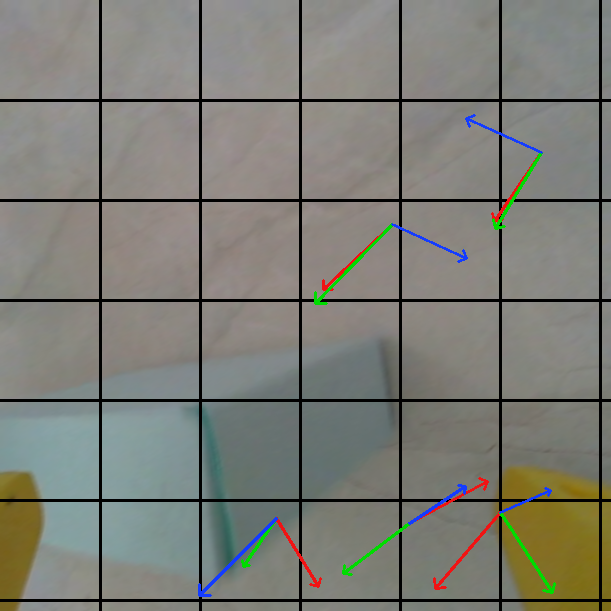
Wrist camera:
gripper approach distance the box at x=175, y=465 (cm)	2.2
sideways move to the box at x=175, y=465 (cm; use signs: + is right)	-2.1
